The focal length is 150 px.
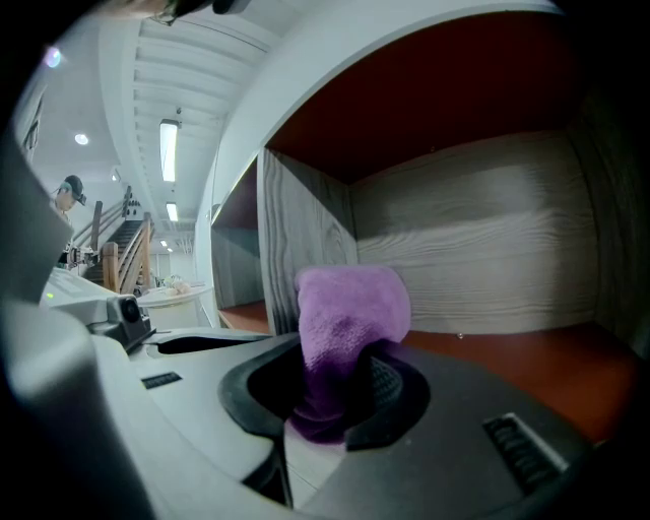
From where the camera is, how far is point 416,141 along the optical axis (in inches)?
4.71

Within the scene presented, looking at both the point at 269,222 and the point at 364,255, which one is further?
the point at 364,255

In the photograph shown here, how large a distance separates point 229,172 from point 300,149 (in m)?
0.92

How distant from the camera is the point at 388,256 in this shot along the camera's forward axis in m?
0.18

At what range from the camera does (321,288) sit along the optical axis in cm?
9.0

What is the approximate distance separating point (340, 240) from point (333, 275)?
0.10 meters

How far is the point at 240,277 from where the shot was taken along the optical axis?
0.38 metres

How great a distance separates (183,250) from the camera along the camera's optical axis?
3780 millimetres

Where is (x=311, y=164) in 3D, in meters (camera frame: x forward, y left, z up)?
(0.155, 0.015, 0.101)

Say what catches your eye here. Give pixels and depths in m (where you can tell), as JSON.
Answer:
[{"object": "purple cloth", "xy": [350, 315], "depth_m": 0.077}, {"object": "red-brown compartment floor", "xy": [527, 367]}]

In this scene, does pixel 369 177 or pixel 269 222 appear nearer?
pixel 269 222

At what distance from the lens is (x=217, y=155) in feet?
3.87

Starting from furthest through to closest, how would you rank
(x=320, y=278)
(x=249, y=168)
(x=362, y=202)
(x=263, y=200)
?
(x=362, y=202) → (x=249, y=168) → (x=263, y=200) → (x=320, y=278)

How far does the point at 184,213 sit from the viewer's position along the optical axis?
3239 mm

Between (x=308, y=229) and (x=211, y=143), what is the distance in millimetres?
2643

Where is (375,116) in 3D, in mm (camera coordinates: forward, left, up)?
(93, -40, 110)

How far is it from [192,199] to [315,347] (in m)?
4.43

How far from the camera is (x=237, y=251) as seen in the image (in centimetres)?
37.7
